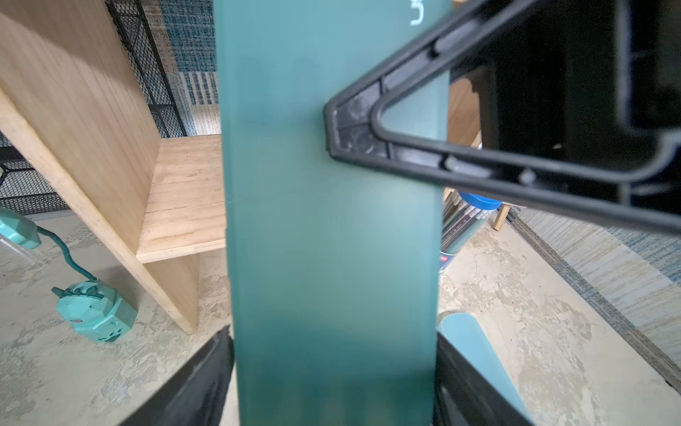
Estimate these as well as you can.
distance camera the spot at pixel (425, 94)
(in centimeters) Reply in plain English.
Relative to the camera, the spot at pixel (425, 94) sits at a depth of 6.4 centimeters.
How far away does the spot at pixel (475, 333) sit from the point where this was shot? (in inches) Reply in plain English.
The depth of the spot at pixel (475, 333) is 16.9 inches.
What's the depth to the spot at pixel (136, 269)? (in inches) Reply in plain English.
The spot at pixel (136, 269) sits 9.4 inches from the camera.
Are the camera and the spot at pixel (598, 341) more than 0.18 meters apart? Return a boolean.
True
